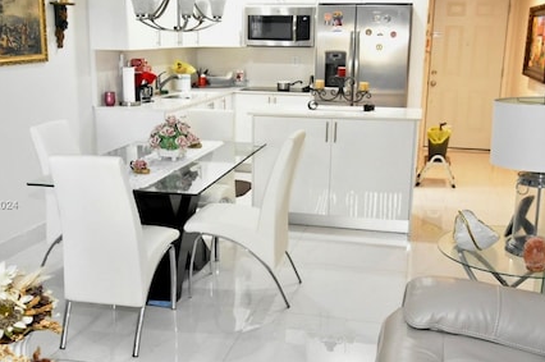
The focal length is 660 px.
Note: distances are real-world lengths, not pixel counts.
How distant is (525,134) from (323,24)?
435 centimetres

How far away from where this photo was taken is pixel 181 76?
698 centimetres

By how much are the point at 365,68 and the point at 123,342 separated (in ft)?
14.3

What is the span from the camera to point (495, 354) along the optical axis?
7.63ft

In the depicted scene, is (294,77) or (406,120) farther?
(294,77)

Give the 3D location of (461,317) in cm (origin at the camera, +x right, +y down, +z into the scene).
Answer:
(70, 50, 243)

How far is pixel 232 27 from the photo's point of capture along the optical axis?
7.47 meters

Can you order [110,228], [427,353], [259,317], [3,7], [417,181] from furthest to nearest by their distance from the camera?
[417,181]
[3,7]
[259,317]
[110,228]
[427,353]

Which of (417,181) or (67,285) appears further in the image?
(417,181)

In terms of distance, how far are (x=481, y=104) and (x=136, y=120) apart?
5221mm

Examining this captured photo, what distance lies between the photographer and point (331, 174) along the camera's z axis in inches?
206

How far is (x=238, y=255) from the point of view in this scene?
468 centimetres

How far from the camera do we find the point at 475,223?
9.81 ft

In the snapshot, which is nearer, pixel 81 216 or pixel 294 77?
pixel 81 216

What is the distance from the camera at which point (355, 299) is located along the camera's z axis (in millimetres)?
3926

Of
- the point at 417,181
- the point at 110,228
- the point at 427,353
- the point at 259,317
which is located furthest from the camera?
the point at 417,181

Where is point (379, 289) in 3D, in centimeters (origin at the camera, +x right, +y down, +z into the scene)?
(66, 68, 410)

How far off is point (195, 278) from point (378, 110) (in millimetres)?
2213

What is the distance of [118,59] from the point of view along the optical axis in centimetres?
610

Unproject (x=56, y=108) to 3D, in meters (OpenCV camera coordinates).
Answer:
(-1.67, -0.56, 5.12)

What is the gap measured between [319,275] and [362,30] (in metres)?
3.32

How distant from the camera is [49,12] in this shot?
4.99 m

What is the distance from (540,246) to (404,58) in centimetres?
420
